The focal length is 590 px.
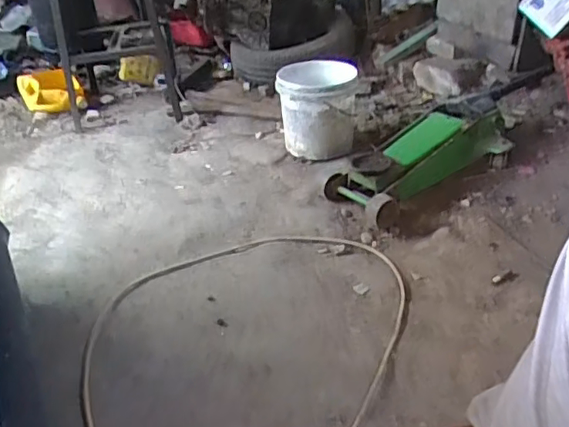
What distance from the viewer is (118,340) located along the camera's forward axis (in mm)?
1218

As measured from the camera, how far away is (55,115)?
2316mm

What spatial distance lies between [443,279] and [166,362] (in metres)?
0.637

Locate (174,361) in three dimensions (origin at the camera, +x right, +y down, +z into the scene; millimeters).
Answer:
(-227, 305, 1213)

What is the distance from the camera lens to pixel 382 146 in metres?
1.646

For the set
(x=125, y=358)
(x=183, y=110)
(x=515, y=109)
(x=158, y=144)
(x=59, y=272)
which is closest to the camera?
(x=125, y=358)

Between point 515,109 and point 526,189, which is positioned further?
point 515,109

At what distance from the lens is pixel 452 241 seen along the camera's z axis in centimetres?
146.8

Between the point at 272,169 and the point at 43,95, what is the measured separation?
1214mm

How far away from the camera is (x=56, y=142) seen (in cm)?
215.5

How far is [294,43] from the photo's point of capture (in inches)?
89.12

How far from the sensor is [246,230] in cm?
156.7

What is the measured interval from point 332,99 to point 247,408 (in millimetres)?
993

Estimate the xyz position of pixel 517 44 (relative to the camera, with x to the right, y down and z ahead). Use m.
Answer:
(0.751, -0.545, 1.893)

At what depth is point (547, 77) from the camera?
1850 mm

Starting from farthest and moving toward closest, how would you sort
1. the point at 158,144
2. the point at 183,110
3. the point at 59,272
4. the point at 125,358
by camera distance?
the point at 183,110 → the point at 158,144 → the point at 59,272 → the point at 125,358

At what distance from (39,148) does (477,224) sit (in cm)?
153.6

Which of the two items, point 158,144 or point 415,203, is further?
point 158,144

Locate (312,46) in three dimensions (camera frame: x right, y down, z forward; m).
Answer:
(0.111, -0.661, 2.327)

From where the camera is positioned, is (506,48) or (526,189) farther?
(506,48)

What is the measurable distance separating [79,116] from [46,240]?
967 millimetres

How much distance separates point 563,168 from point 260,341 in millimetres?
933

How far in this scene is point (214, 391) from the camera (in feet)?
3.828
